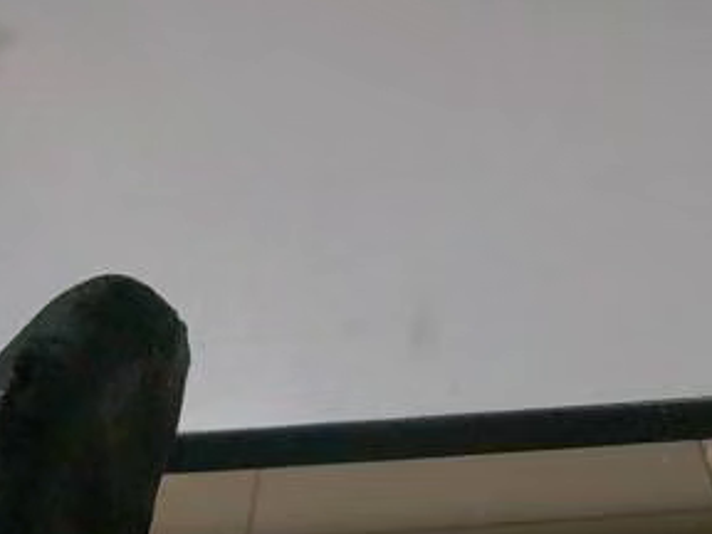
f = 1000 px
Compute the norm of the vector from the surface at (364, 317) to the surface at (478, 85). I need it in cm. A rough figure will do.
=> 17 cm
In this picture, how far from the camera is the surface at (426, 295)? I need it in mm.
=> 314 mm
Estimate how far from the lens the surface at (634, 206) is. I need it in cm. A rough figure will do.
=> 34 cm
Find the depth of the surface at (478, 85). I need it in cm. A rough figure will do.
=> 44 cm
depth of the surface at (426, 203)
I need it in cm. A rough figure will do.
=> 36 cm
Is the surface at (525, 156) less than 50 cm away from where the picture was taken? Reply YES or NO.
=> YES
